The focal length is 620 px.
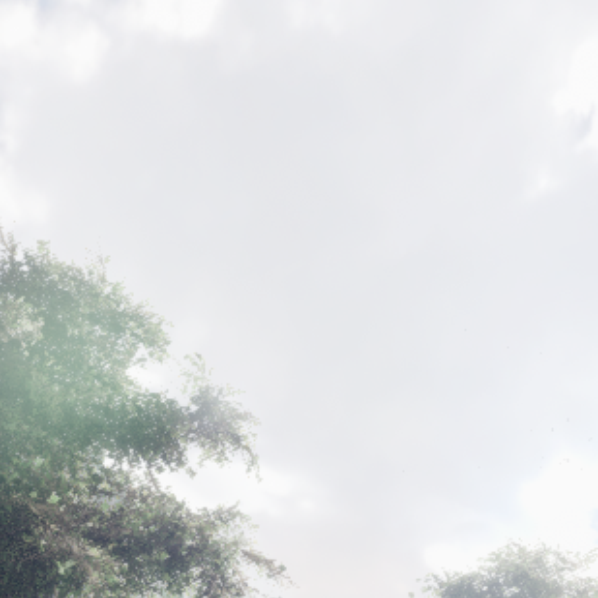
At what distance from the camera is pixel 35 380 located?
6.48m

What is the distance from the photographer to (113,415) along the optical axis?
26.4 ft

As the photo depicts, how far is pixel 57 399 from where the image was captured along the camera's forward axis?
7.12 meters

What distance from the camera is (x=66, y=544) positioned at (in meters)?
5.31

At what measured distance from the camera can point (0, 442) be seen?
23.1 ft

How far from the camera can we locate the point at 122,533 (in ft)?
24.3

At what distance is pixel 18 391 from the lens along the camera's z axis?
7068mm
